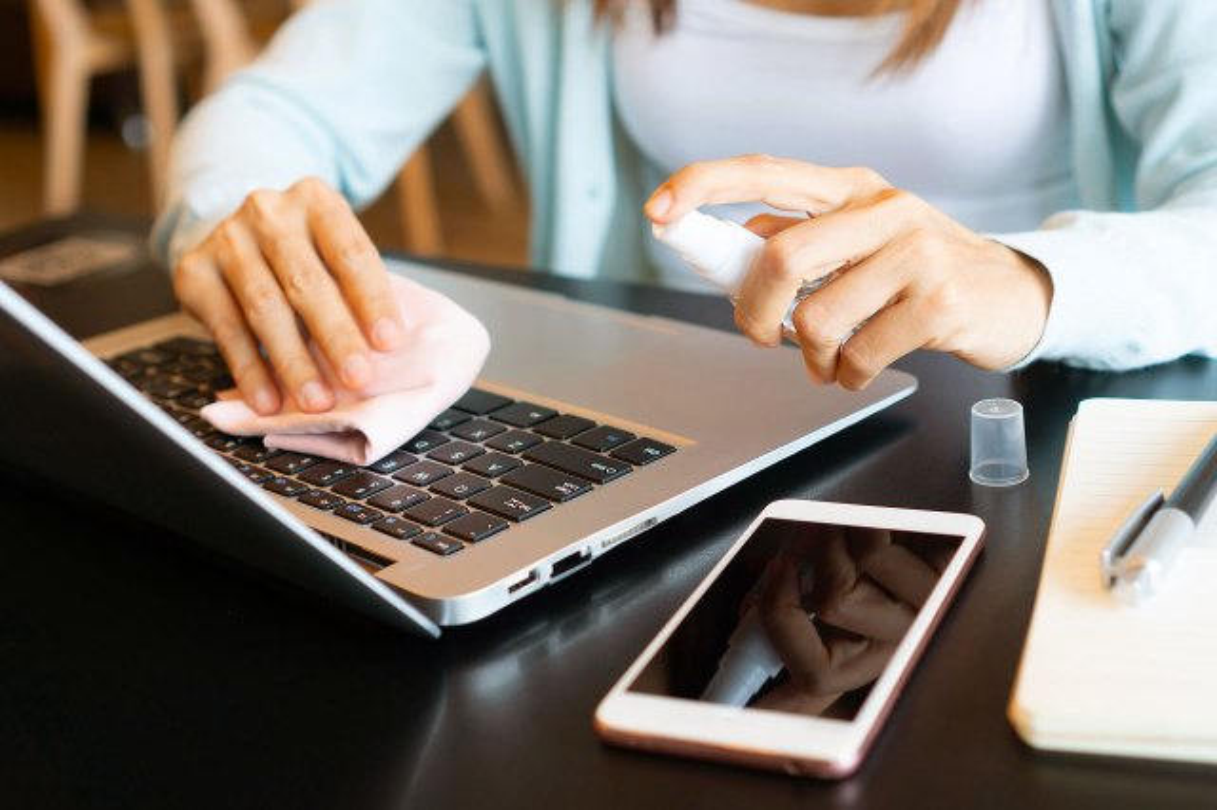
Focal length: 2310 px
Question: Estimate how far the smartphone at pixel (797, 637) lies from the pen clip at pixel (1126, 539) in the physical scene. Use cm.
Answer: 11.1 cm or so.

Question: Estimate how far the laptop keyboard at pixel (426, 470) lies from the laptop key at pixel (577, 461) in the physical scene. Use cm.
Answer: 5.7 cm or so.

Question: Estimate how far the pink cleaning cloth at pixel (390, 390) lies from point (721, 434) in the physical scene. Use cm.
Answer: 13.4 cm or so.

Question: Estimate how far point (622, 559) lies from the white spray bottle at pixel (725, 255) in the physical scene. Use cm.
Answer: 11.5 cm or so.

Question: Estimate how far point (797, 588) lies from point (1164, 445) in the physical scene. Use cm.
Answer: 16.0 cm or so.

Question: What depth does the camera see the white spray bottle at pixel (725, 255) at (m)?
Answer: Around 0.831 m.

